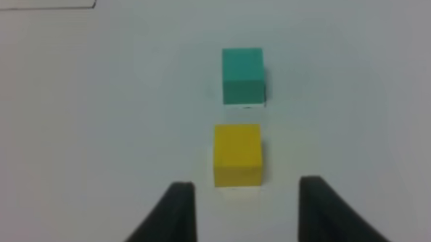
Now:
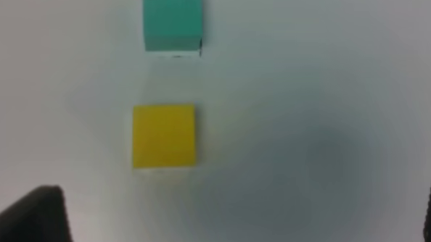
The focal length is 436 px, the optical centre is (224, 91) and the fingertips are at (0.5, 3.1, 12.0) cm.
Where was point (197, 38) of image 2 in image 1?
[261, 85]
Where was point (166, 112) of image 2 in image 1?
[239, 128]
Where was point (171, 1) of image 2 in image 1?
[242, 60]
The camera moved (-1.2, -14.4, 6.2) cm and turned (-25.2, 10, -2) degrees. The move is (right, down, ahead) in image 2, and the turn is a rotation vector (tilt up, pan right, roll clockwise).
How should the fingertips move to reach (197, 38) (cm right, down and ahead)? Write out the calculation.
Same point in image 1: (261, 85)
Lens distortion: small
Corrected for the turn = (261, 85) rotated by (25.2, -10, 2) degrees = (187, -122)
Shift in y = -122 - 38 = -160 px
Pixels from centre = -122 - 91 = -213 px
Depth = (focal length * move down - pixels from centre * move ahead) / shift = (436 * (-14.4) - (-213) * 6.2) / (-160) = (-6278.4 - (-1320.6)) / (-160) = -4957.8 / (-160) = 31.0 cm
Right of the camera = (x - centre x) * depth / focal length = (197 - 224) * 31.0 / 436 = -1.9 cm
Down from the camera = (y - centre y) * depth / focal length = (38 - 91) * 31.0 / 436 = -3.8 cm
From the fingertips = (right, down, depth) - fingertips = (-1.9, -3.8, 31.0) - (0.5, 3.1, 12.0) = (-2.4, -6.9, 19.0) cm
Would closing now pinch that exact spot? no
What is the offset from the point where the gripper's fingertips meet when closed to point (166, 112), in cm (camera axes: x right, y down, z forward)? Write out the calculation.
Same point in image 1: (239, 128)
Lens distortion: small
Corrected for the turn = (239, 128) rotated by (25.2, -10, 2) degrees = (162, -73)
Shift in y = -73 - 112 = -185 px
Pixels from centre = -73 - 91 = -164 px
Depth = (focal length * move down - pixels from centre * move ahead) / shift = (436 * (-14.4) - (-164) * 6.2) / (-185) = (-6278.4 - (-1016.8)) / (-185) = -5261.6 / (-185) = 28.4 cm
Right of the camera = (x - centre x) * depth / focal length = (166 - 224) * 28.4 / 436 = -3.8 cm
Down from the camera = (y - centre y) * depth / focal length = (112 - 91) * 28.4 / 436 = 1.4 cm
From the fingertips = (right, down, depth) - fingertips = (-3.8, 1.4, 28.4) - (0.5, 3.1, 12.0) = (-4.3, -1.7, 16.4) cm
Would closing now pinch that exact spot? no
